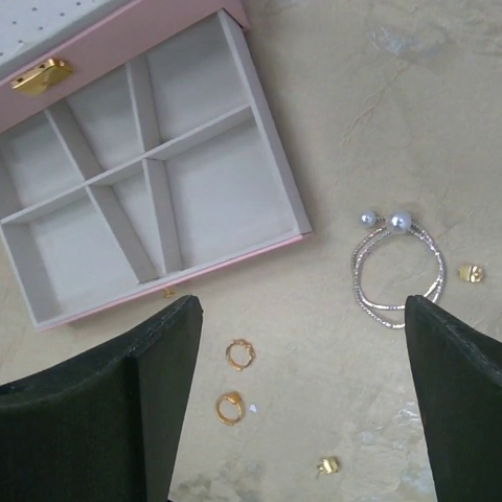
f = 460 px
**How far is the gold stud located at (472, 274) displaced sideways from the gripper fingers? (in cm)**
right by 10.1 cm

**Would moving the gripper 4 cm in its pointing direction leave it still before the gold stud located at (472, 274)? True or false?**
true

